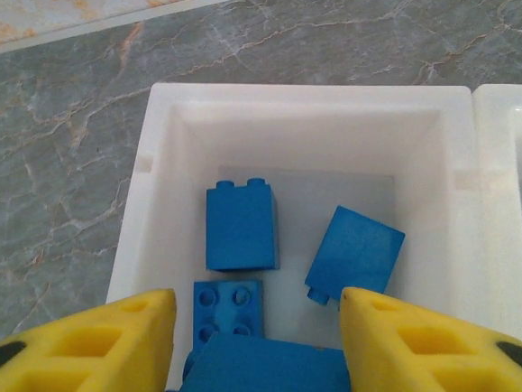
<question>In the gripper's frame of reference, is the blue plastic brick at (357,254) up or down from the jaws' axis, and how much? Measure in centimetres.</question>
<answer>down: 2.7</answer>
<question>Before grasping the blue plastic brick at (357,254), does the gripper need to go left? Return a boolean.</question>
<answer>false</answer>
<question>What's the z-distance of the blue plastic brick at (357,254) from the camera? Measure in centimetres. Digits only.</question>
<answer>15.4</answer>
